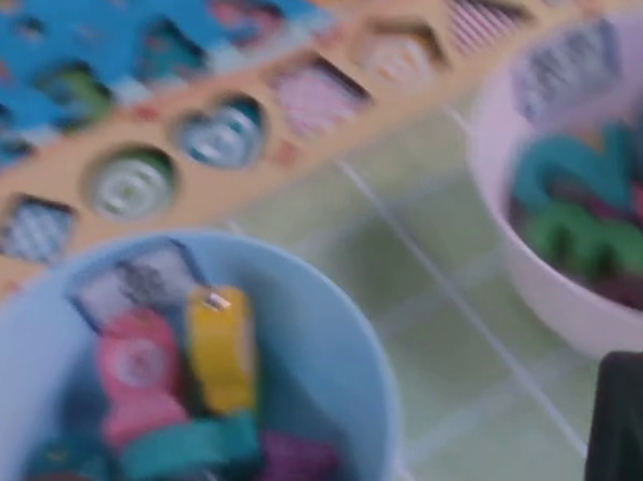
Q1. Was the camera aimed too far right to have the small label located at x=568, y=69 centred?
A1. no

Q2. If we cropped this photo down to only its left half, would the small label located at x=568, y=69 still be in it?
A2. no

